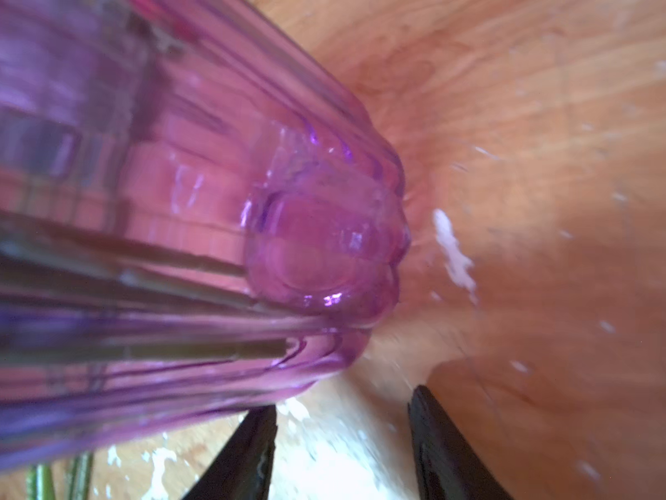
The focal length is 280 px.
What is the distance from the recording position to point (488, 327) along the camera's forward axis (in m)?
0.090

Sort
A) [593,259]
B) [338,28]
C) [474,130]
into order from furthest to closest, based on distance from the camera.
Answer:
[338,28] → [474,130] → [593,259]

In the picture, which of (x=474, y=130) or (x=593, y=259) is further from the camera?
(x=474, y=130)

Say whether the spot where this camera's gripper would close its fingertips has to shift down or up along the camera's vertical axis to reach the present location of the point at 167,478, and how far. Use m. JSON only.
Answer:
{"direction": "down", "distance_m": 0.069}

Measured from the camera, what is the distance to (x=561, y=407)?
0.078m

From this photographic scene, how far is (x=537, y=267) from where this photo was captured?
0.278ft

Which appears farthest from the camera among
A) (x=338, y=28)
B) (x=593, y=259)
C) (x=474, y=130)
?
(x=338, y=28)

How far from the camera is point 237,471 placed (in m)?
0.064

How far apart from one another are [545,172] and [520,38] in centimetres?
4.8

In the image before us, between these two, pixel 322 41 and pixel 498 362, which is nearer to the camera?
pixel 498 362

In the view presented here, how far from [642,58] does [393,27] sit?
0.088 m

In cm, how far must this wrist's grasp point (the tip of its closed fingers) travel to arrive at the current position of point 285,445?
4.7

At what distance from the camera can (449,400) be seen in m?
0.093

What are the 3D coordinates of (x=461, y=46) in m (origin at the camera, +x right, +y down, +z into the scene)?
(0.050, -0.074, 0.104)

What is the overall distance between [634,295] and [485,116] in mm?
68

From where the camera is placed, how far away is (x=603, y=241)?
3.04 inches

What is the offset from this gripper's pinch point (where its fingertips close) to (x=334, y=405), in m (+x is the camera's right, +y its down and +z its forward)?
(-0.003, 0.011, 0.018)

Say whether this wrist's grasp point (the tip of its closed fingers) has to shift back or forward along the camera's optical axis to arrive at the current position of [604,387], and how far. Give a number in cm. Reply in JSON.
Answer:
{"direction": "back", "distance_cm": 2.2}

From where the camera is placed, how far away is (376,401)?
0.106 meters

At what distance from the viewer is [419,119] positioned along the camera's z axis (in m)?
0.110

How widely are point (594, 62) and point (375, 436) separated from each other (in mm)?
138

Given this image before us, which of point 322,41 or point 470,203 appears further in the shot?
point 322,41

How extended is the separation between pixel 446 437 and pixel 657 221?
7.9cm

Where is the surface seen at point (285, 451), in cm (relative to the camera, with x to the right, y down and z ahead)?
(-2.0, 8.0, 12.2)

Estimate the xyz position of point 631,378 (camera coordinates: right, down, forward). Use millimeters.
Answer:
(80, 32, 72)

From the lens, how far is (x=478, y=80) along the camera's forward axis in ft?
0.328

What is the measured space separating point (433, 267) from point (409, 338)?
26 mm
